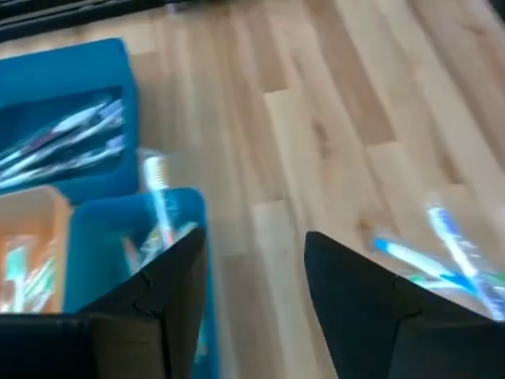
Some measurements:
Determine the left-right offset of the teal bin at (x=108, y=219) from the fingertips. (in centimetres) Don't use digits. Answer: left thirteen centimetres
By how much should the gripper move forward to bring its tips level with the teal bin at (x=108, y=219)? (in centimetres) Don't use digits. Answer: twenty-one centimetres
